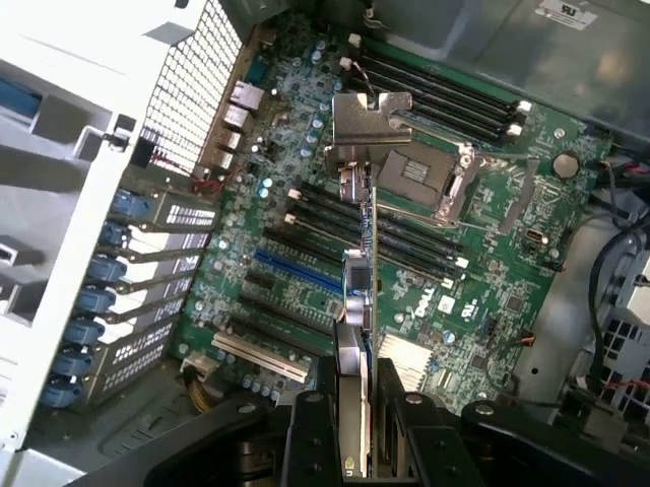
Prompt: is the camera less than 400 mm away from the spot at x=602, y=44
Response: yes

Prompt: Where along the depth axis is the gpu seen at x=362, y=294, counting from the camera (mm)?
Response: approx. 148 mm

Prompt: depth of the motherboard seen at x=255, y=203
(in mm)
Response: approx. 347 mm

Prompt: If I'm looking through this camera, how far away is the processor socket seen at x=416, y=181 (mm)?
Response: approx. 336 mm

Prompt: From the spot at x=620, y=72, how far is the gpu seen at x=362, y=294 (mm)?
Response: approx. 244 mm

Prompt: how much further is the spot at x=620, y=72 than the spot at x=576, y=461 from the cam
(in mm)
Response: approx. 175 mm

